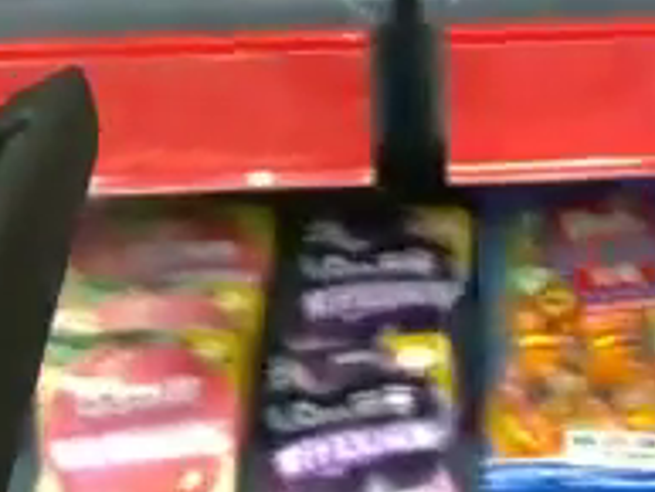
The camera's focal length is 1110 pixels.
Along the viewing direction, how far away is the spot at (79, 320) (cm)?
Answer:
I'd say 69.1 cm.
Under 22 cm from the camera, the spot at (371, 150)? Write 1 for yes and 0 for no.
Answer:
0
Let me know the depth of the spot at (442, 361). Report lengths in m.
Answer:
Roughly 0.667 m from the viewpoint.
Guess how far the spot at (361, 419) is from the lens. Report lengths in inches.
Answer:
Estimated at 25.8 in.
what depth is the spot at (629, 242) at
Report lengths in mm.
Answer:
The spot at (629, 242) sits about 684 mm away.
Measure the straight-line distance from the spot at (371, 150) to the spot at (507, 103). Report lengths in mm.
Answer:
The distance is about 37 mm.
